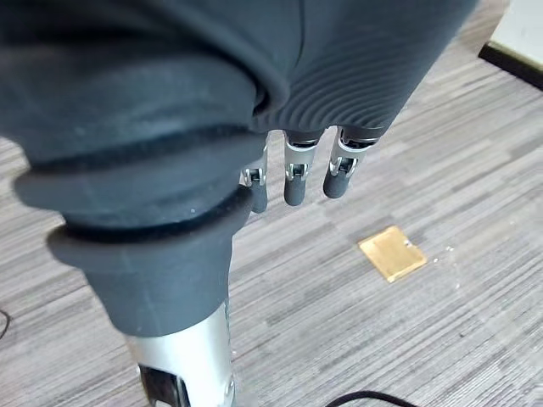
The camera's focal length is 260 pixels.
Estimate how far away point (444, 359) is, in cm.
48.2
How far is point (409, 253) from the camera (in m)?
0.603
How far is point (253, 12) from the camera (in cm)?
4.2
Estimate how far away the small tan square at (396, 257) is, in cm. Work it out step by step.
Real size ≈ 10.8 cm
Opposite edges: (378, 234), (408, 272)
Size in pixels = √((408 − 378)² + (272 − 234)²) = 48 px
Distance = focal length × real size ÷ size in pixels = 260 × 10.8 ÷ 48 = 58.5 cm
